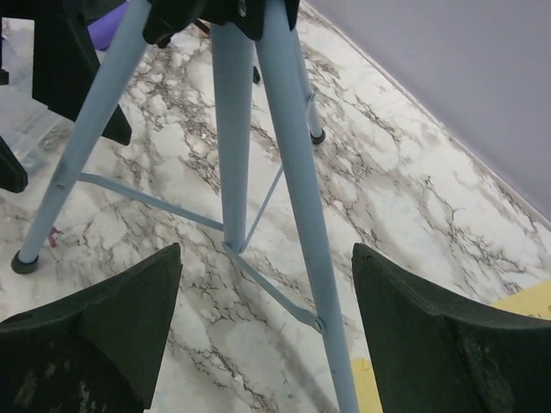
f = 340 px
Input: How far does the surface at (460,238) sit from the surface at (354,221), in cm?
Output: approximately 12.4 cm
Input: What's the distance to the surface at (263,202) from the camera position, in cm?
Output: approximately 38.1 cm
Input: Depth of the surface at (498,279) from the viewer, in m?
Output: approximately 0.359 m
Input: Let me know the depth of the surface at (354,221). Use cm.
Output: approximately 37.9 cm
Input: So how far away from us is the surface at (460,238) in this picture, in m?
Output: approximately 0.382 m
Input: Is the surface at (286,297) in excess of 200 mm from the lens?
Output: yep
